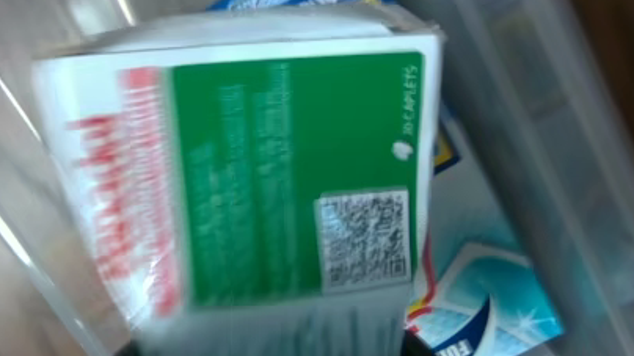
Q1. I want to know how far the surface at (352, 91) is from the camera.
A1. 6.7 centimeters.

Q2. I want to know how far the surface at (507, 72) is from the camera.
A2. 20.8 centimeters.

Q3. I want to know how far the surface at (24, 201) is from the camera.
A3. 21.5 centimeters.

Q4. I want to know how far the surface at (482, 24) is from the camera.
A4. 20.3 centimeters.

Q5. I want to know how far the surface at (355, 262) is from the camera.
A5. 7.2 centimeters.

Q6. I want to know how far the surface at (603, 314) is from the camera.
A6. 23.6 centimeters.

